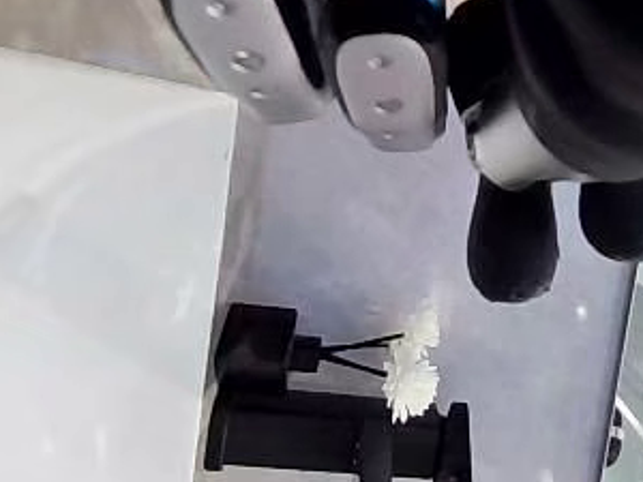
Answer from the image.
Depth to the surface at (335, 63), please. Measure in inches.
4.1 inches
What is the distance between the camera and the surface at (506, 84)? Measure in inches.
3.4 inches
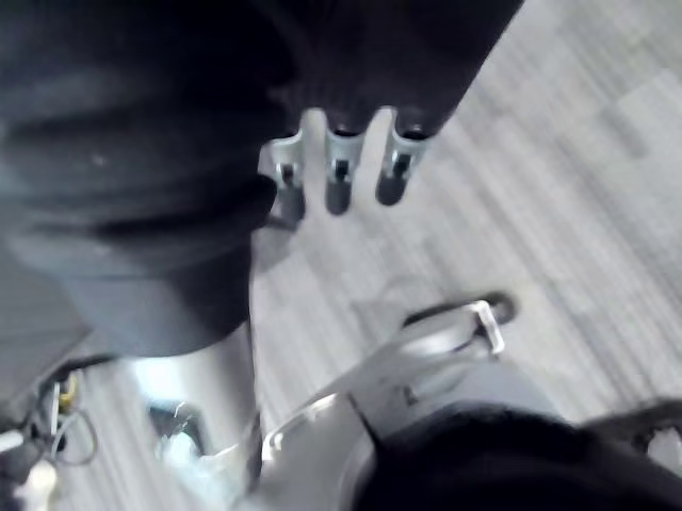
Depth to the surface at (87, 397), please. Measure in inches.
39.4 inches
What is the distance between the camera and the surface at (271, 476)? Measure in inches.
5.8 inches
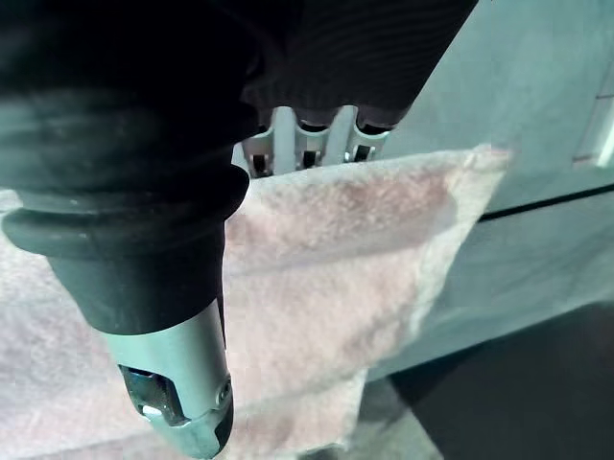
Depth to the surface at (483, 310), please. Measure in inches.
17.1 inches
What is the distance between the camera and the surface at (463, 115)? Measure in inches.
10.1 inches
